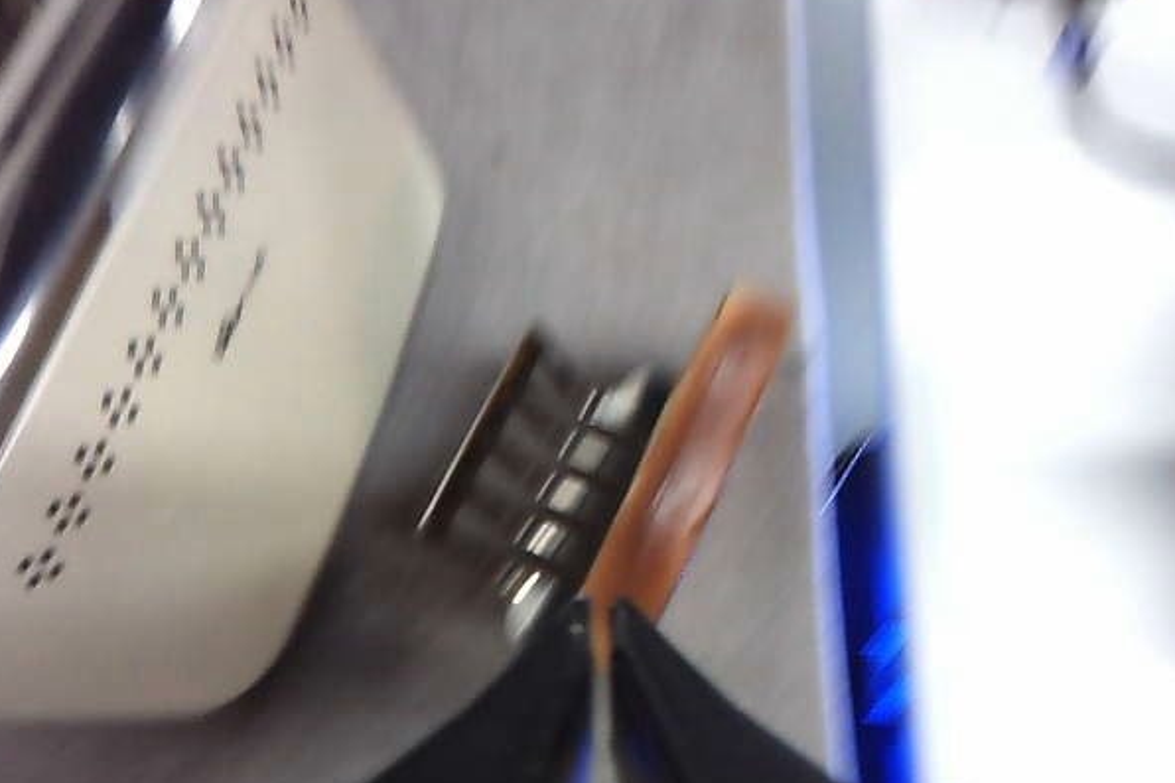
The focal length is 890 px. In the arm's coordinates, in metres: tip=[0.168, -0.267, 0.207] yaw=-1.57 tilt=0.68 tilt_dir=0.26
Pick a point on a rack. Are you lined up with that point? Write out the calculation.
Rack: at (535, 488)
Spot straight below the gripper: (726, 698)
Offset right in the picture ~ -0.069 m
Offset up in the picture ~ 0.078 m
Picture right, in the arm's axes = (cos(yaw), sin(yaw)) = (cos(-1.57), sin(-1.57)) = (0.001, -1.000)
Picture up, in the arm's axes = (-sin(yaw), cos(yaw)) = (1.000, 0.001)
Move = offset right * picture right + offset up * picture up = -0.069 * (0.001, -1.000) + 0.078 * (1.000, 0.001) = (0.078, 0.069) m
Target = tip + move = (0.168, -0.267) + (0.078, 0.069) = (0.246, -0.198) m
Length of the move = sqrt(0.078**2 + 0.069**2) = 0.104 m
Lined up (within 0.02 m)? 0.104 >= 0.02, so no
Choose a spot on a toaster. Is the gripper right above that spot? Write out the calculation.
Toaster: at (190, 407)
Spot straight below the gripper: (726, 698)
Offset right in the picture ~ -0.124 m
Offset up in the picture ~ 0.071 m
Picture right, in the arm's axes = (cos(yaw), sin(yaw)) = (cos(-1.57), sin(-1.57)) = (0.001, -1.000)
Picture up, in the arm's axes = (-sin(yaw), cos(yaw)) = (1.000, 0.001)
Move = offset right * picture right + offset up * picture up = -0.124 * (0.001, -1.000) + 0.071 * (1.000, 0.001) = (0.071, 0.124) m
Target = tip + move = (0.168, -0.267) + (0.071, 0.124) = (0.239, -0.143) m
Length of the move = sqrt(0.071**2 + 0.124**2) = 0.143 m
Lined up (within 0.02 m)? 0.143 >= 0.02, so no
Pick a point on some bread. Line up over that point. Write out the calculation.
Bread: at (700, 456)
Spot straight below the gripper: (726, 698)
Offset right in the picture ~ 0.008 m (measured parallel to the ground, though from here the point appears left of the landing spot)
Offset up in the picture ~ 0.045 m
Picture right, in the arm's axes = (cos(yaw), sin(yaw)) = (cos(-1.57), sin(-1.57)) = (0.001, -1.000)
Picture up, in the arm's axes = (-sin(yaw), cos(yaw)) = (1.000, 0.001)
Move = offset right * picture right + offset up * picture up = 0.008 * (0.001, -1.000) + 0.045 * (1.000, 0.001) = (0.045, -0.008) m
Target = tip + move = (0.168, -0.267) + (0.045, -0.008) = (0.213, -0.275) m
Length of the move = sqrt(0.045**2 + (-0.008)**2) = 0.046 m
Lined up before the move (within 0.02 m)? 0.046 >= 0.02, so no
